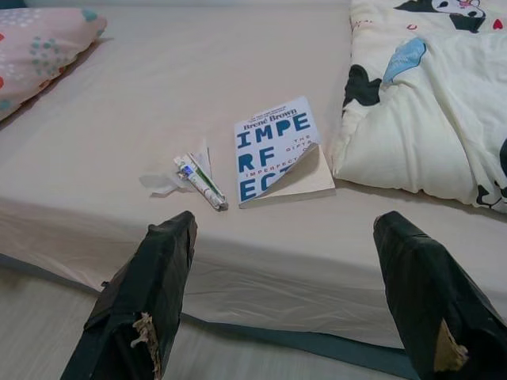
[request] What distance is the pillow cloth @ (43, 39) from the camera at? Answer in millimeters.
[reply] 732 millimeters
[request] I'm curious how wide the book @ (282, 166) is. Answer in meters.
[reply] 0.132 meters
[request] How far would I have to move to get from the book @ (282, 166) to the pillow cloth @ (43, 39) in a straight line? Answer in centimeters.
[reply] 65.0 centimeters
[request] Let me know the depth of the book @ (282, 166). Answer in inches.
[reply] 18.7 inches
